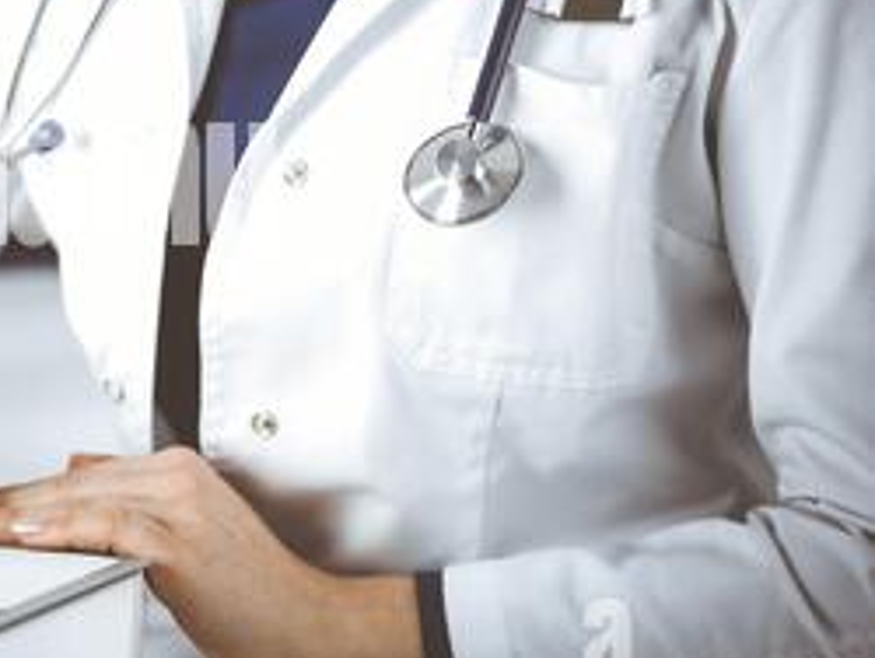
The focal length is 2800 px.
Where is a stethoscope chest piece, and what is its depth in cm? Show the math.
Pixel: (463, 173)
Edge pixels: (411, 204), (516, 145)
Size in the image = sqrt((516 - 411)**2 + (204 - 145)**2) = 120 px
True size ~ 4.8 cm
Depth = focal length * true size / size in the image = 2800 * 4.8 / 120 = 112.0 cm
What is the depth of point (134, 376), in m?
1.217
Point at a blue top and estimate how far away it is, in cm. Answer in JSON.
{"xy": [239, 103], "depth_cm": 119.4}
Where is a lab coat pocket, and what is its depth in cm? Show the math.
Pixel: (544, 246)
Edge pixels: (467, 376), (663, 71)
Size in the image = sqrt((663 - 467)**2 + (376 - 71)**2) = 363 px
True size ~ 14.5 cm
Depth = focal length * true size / size in the image = 2800 * 14.5 / 363 = 111.8 cm
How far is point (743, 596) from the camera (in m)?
1.087
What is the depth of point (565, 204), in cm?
111.7
